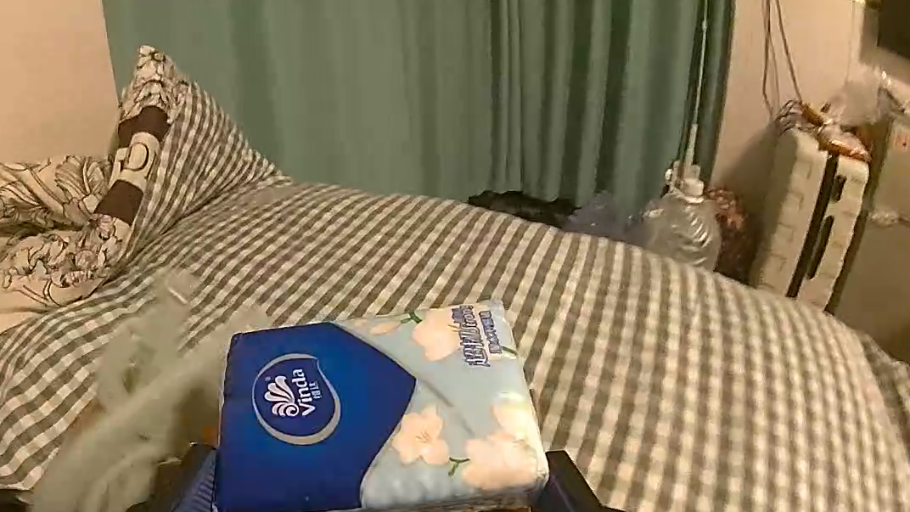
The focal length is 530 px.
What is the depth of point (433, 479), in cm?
10.2
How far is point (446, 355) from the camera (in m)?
0.119
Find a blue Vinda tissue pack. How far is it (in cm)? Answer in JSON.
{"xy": [363, 419], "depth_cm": 11.0}
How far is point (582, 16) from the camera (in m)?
1.635
